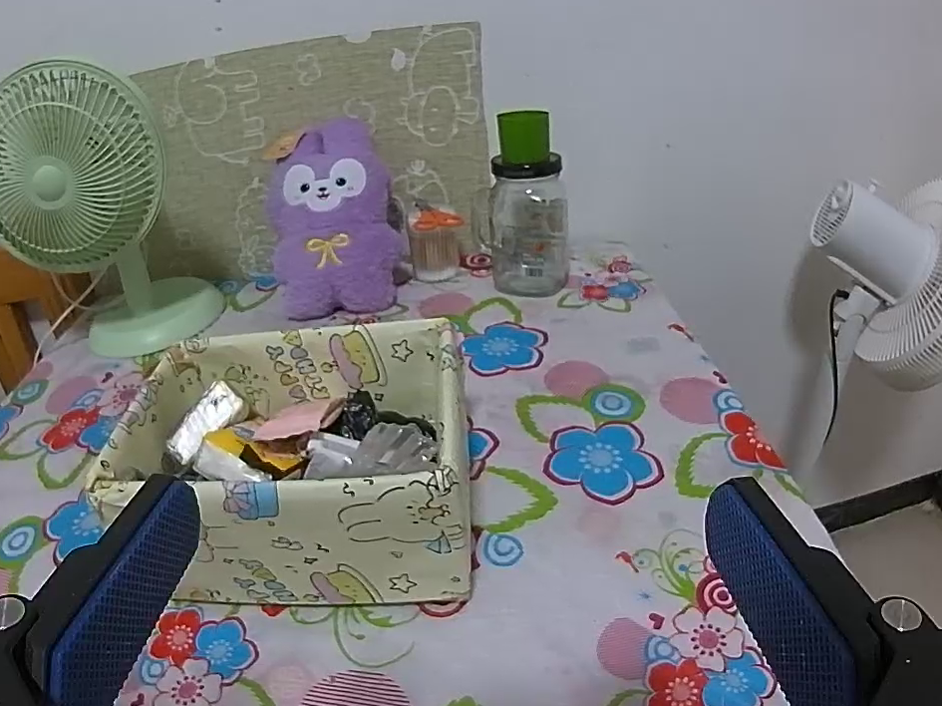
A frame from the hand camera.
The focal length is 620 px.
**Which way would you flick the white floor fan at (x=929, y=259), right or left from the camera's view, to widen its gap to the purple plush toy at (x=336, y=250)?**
Right.

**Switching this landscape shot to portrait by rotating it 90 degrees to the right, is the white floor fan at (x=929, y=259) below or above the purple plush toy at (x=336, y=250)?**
Below.

